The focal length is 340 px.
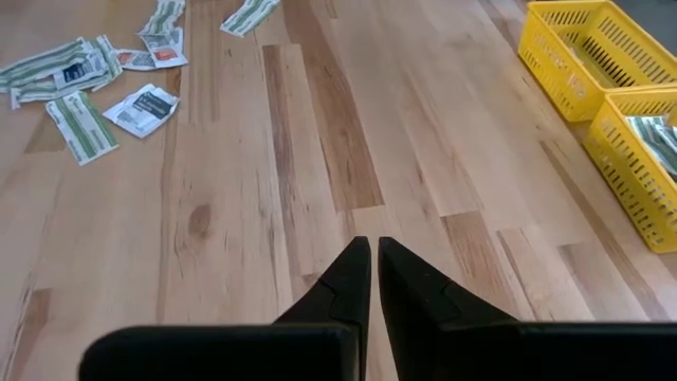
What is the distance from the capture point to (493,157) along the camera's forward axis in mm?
335

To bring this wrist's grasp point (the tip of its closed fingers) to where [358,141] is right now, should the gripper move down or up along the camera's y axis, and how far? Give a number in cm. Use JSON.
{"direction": "up", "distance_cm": 6.5}

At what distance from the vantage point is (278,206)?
286 millimetres

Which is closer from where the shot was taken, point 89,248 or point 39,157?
point 89,248

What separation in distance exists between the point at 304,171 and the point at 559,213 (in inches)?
9.13

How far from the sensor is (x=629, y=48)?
0.381m

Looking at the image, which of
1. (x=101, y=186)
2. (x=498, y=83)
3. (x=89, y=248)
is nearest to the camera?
(x=89, y=248)

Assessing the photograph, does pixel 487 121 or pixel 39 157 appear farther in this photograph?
pixel 487 121

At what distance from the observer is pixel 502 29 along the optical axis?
0.456 metres

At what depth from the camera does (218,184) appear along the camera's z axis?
293 millimetres

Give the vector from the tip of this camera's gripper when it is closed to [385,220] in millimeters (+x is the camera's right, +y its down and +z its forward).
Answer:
(23, 7, 179)

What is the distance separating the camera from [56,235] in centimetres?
25.6

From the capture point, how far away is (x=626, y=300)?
0.873ft

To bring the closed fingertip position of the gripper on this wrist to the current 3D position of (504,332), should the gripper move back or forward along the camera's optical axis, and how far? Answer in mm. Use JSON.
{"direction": "back", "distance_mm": 72}

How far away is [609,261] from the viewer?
283mm

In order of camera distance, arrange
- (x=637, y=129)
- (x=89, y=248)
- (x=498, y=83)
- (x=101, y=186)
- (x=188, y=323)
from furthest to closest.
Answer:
1. (x=498, y=83)
2. (x=637, y=129)
3. (x=101, y=186)
4. (x=89, y=248)
5. (x=188, y=323)

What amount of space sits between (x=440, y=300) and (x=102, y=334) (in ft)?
0.821

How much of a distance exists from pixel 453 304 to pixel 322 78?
34.5 centimetres

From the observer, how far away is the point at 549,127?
36.3 centimetres

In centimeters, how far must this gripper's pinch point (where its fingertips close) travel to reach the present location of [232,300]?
17.3

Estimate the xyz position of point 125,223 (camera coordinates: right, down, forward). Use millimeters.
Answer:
(-172, 27, 266)

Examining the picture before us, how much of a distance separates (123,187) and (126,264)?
2.73 inches

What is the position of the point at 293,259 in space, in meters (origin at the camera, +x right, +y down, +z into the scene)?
(-0.040, 0.054, 0.263)

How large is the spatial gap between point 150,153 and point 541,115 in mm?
396

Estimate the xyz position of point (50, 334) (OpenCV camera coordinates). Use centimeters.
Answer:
(-19.2, 9.5, 22.1)

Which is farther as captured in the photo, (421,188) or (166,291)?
(421,188)

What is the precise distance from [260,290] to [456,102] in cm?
27.8
